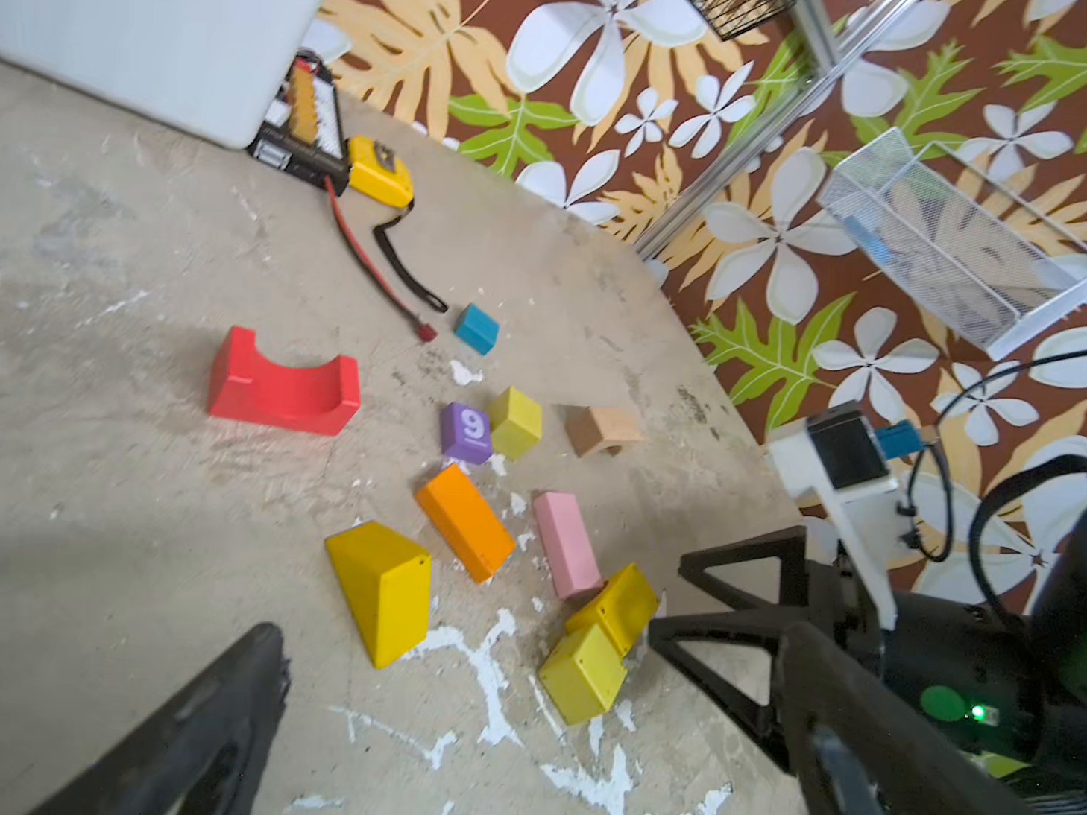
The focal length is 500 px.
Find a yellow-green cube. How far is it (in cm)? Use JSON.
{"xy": [581, 676], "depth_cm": 25.0}
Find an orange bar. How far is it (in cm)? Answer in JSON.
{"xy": [452, 501], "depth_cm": 27.7}
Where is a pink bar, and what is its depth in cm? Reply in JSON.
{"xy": [557, 508], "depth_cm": 33.3}
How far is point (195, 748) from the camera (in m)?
0.071
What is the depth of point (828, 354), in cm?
75.4
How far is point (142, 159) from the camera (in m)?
0.286
